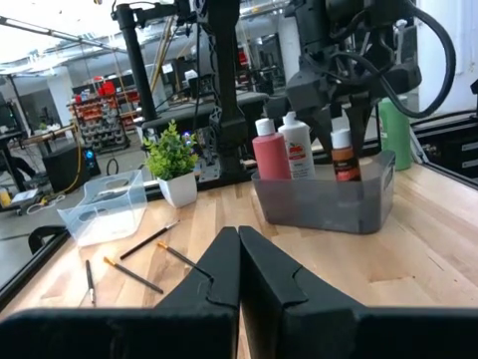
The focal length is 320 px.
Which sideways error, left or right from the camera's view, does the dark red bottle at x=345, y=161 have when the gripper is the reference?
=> right
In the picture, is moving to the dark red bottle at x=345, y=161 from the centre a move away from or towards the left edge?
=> away from
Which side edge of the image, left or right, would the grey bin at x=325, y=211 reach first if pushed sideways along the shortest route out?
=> right
